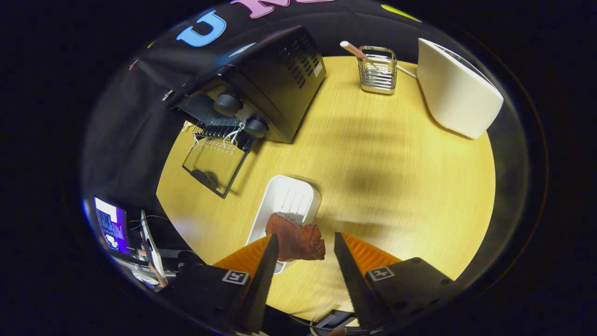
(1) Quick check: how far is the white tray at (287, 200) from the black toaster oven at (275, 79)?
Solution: 21.6cm
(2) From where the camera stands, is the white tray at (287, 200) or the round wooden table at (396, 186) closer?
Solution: The round wooden table
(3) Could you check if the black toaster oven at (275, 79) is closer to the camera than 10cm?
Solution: No
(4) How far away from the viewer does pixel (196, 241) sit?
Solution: 31.7cm
